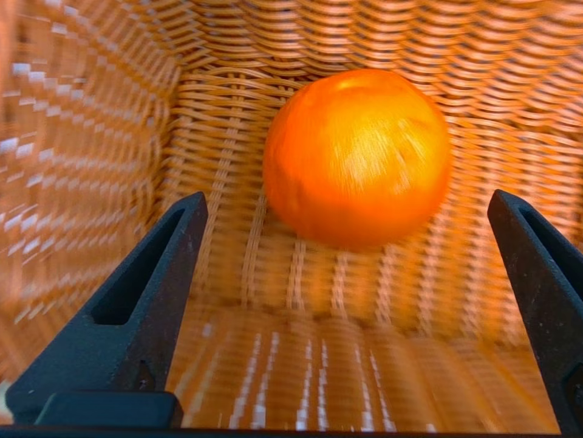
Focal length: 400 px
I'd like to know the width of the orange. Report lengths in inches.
3.0 in.
